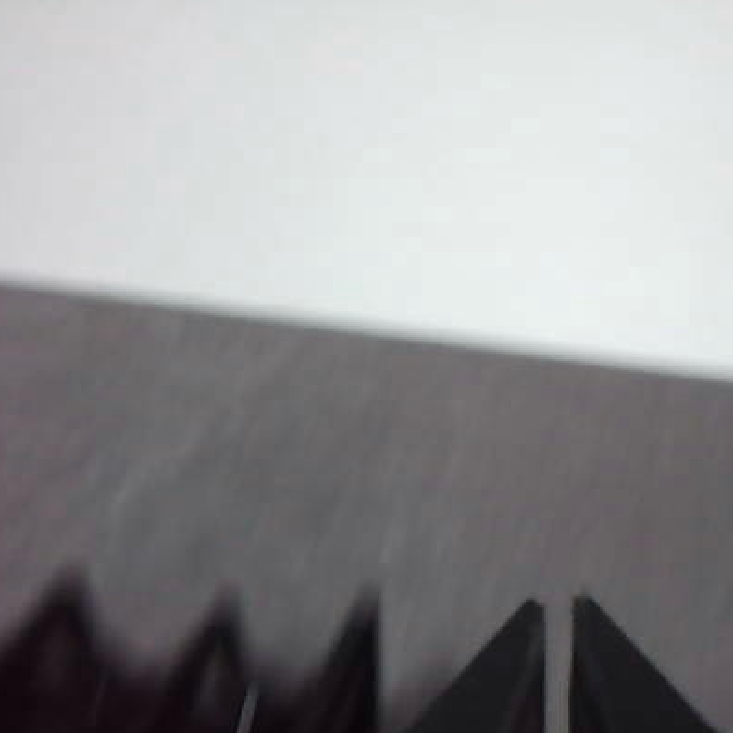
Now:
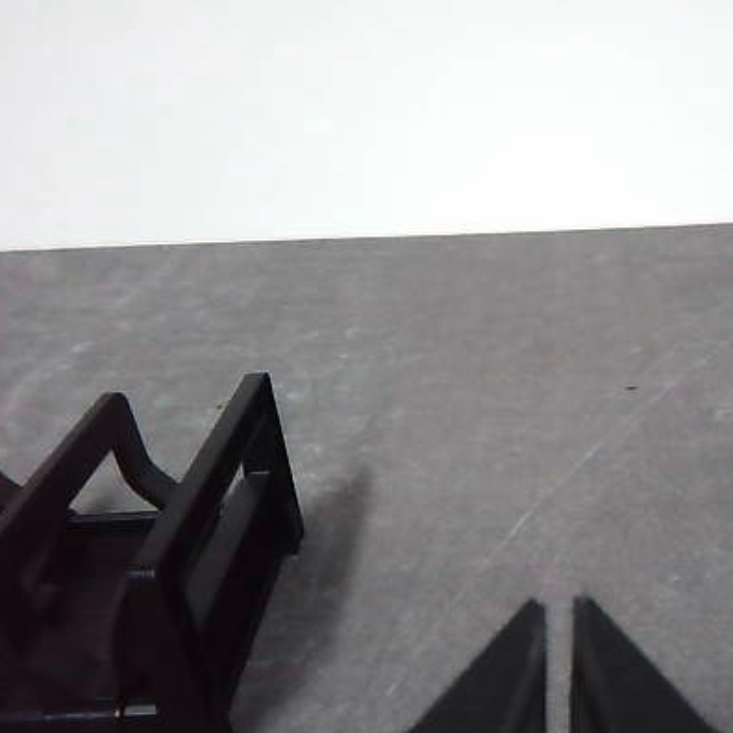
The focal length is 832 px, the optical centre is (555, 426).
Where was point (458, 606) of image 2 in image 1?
out of view
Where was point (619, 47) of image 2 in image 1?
out of view
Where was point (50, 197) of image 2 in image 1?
[188, 261]
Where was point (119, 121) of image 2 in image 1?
[266, 204]
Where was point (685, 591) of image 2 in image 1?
out of view
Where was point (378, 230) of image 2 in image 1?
[494, 343]
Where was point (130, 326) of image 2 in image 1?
[241, 431]
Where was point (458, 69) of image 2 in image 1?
[603, 209]
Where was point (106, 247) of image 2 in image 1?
[231, 316]
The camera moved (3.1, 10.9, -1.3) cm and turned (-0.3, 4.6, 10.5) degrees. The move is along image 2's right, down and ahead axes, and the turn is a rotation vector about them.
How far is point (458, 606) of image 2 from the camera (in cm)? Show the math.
Same point in image 1: out of view, so can't triangulate
Depth ≈ 31.6 cm
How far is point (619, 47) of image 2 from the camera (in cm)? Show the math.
Same point in image 1: out of view, so can't triangulate
Depth ≈ 64.9 cm
